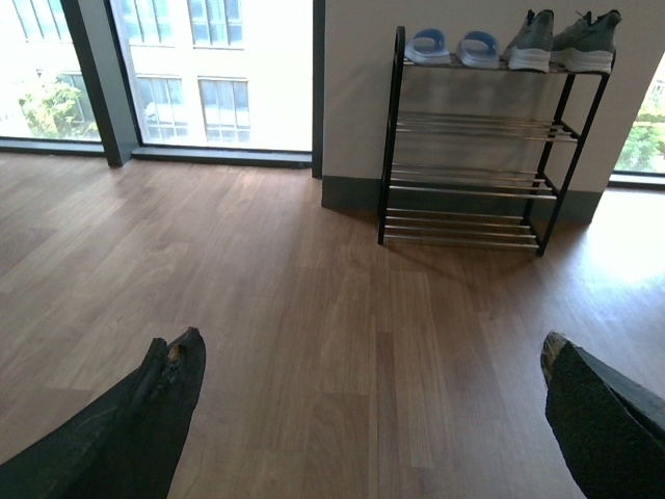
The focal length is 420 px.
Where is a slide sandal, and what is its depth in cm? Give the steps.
Location: (426, 49)
Endpoints: (405, 49), (445, 45)
Apparent size = √((445 − 405)² + (49 − 45)²) = 40 px
Physical size ≈ 10.2 cm
Distance from the camera = focal length × physical size / apparent size = 420 × 10.2 / 40 = 107.1 cm
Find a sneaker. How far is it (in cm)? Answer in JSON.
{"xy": [583, 47], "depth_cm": 89.2}
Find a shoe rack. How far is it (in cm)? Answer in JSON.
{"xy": [513, 231], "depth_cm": 120.5}
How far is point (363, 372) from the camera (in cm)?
76.1
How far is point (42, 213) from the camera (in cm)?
127.2
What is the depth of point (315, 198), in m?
1.375
